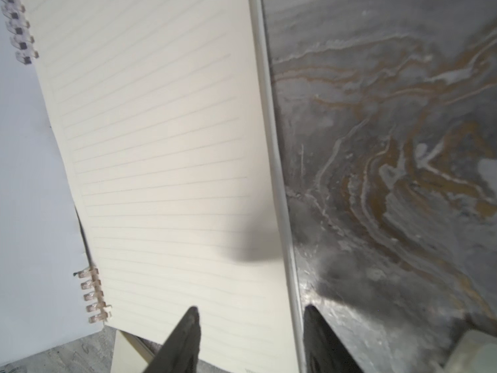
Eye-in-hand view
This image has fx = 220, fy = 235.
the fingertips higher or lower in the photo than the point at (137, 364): higher
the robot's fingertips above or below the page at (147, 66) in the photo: below
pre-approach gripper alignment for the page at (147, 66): left 0.059m; up 0.091m
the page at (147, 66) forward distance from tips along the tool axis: 0.073m
